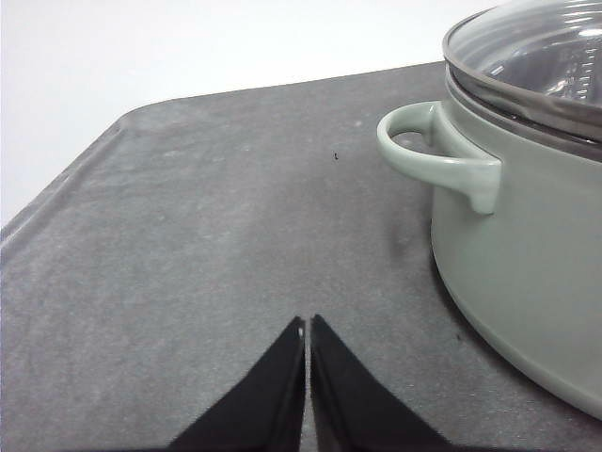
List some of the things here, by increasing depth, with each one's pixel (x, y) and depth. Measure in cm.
- light green cooking pot: [516, 224], 16.9 cm
- glass pot lid: [540, 61], 27.4 cm

